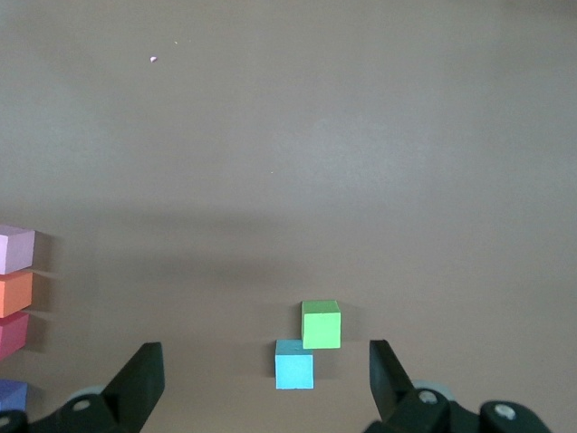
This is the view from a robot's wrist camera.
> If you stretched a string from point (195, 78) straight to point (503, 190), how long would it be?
~55.1 cm
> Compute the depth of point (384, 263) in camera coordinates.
The depth is 60.4 cm.
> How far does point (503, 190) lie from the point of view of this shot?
Looks like 59.2 cm.
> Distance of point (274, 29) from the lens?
About 56.7 cm.
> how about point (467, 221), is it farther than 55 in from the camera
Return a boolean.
False
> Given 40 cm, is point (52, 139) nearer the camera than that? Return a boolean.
False
